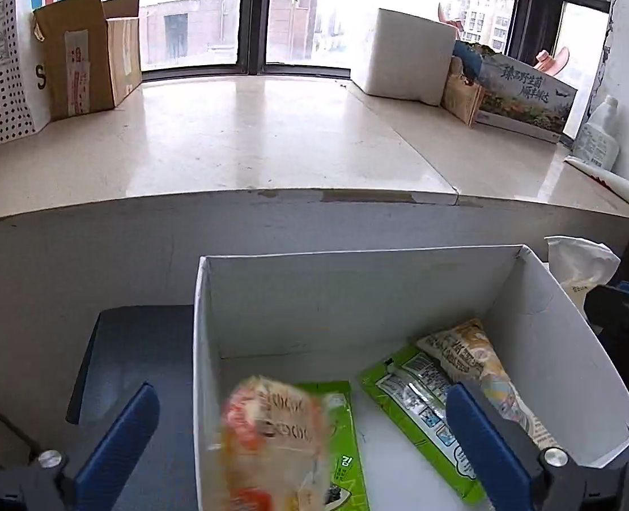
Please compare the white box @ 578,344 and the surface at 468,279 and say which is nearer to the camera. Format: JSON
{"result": "white box @ 578,344"}
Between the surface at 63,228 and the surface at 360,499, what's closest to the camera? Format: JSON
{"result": "surface at 360,499"}
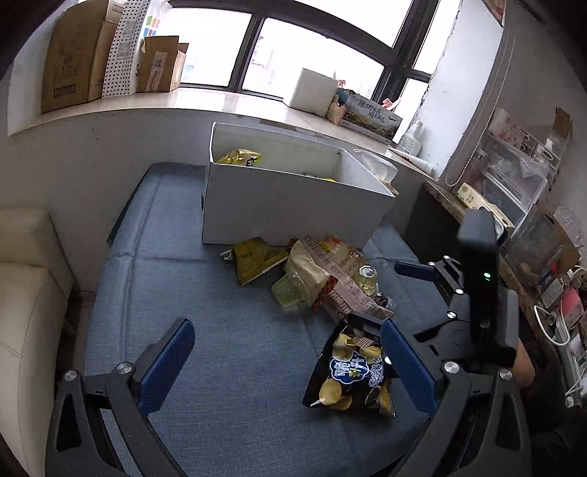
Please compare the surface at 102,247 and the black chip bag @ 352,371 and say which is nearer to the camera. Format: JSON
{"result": "black chip bag @ 352,371"}
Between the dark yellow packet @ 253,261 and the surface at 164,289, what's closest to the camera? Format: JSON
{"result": "surface at 164,289"}
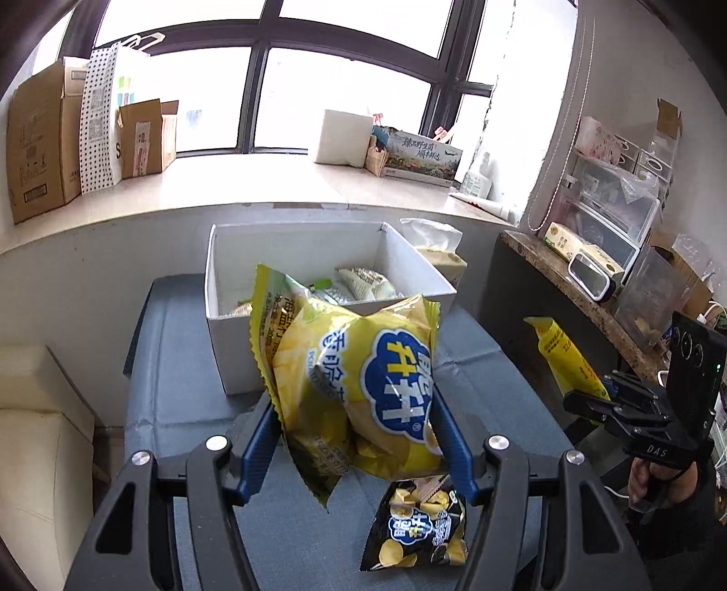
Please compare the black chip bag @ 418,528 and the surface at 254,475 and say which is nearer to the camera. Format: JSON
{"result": "surface at 254,475"}
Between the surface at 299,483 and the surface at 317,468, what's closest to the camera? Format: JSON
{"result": "surface at 317,468"}
